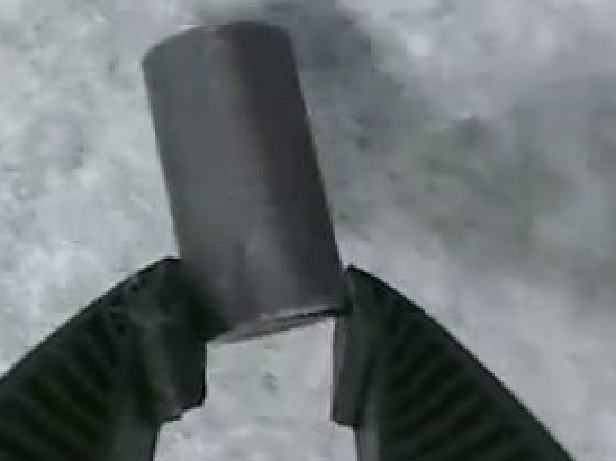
the short black sleeve long side (cm) ... 3.5
depth at the short black sleeve (cm) ... 11.3
the short black sleeve width (real) (cm) ... 1.8
